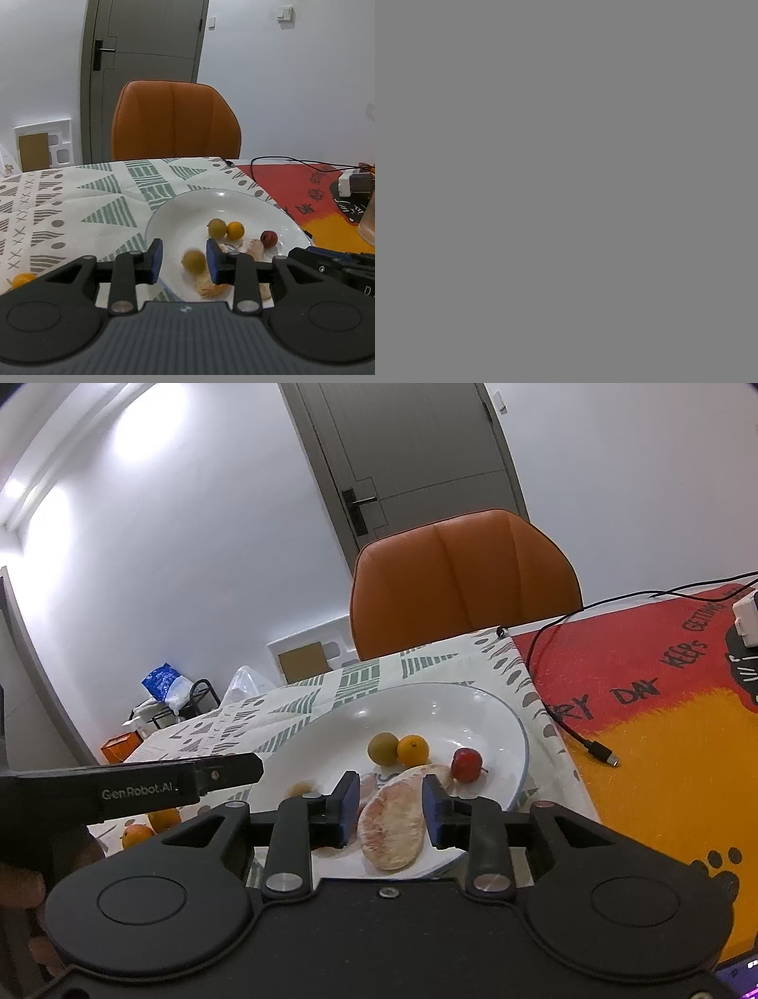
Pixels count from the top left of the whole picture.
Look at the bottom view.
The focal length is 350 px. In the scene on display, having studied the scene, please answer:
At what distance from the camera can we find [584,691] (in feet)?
0.970

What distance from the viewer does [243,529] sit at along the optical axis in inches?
58.96

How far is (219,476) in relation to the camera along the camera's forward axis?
1359 millimetres

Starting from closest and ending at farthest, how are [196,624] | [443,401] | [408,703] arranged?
[408,703] < [443,401] < [196,624]

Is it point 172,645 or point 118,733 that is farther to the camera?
point 118,733

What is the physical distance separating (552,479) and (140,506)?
6.703ft

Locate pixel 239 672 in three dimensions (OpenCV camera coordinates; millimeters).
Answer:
(-764, -120, 1690)

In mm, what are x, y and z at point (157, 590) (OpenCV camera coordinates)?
(-1316, -604, 1628)

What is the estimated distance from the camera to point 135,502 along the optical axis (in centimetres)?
137.7

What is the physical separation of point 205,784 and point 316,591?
1.620 metres

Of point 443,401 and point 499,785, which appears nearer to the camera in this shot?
point 499,785

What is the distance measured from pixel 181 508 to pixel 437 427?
52.87 inches

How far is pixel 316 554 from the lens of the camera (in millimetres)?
1558

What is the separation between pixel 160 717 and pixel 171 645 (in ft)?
1.464

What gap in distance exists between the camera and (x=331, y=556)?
1.563 meters

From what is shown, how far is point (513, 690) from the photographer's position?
30.1 cm

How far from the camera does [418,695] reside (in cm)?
31.0
